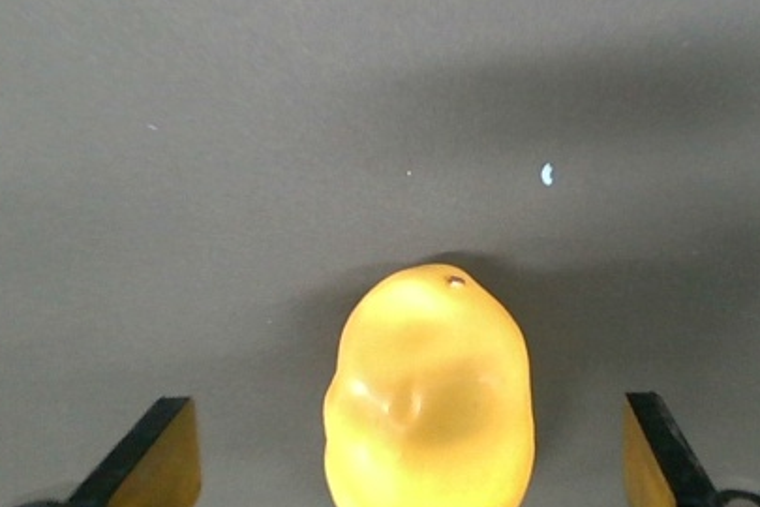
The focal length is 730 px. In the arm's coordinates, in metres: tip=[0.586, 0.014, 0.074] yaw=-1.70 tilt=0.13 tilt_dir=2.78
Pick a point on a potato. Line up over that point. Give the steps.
Potato: pixel (428, 414)
Going straight down, the gripper lands at: (422, 378)
Error right in the picture ≈ 0.001 m
Error up in the picture ≈ -0.009 m
Picture right, in the arm's axes = (cos(yaw), sin(yaw)) = (cos(-1.70), sin(-1.70)) = (-0.129, -0.992)
Picture up, in the arm's axes = (-sin(yaw), cos(yaw)) = (0.992, -0.129)
Move = error right · picture right + error up · picture up = 0.001 · (-0.129, -0.992) + (-0.009) · (0.992, -0.129) = (-0.009, 0.000) m
Target = tip + move = (0.586, 0.014) + (-0.009, 0.000) = (0.577, 0.014) m
Length of the move = √((-0.009)² + 0.000²) = 0.009 m
Lined up already (within 0.02 m)? 0.009 < 0.02, so yes
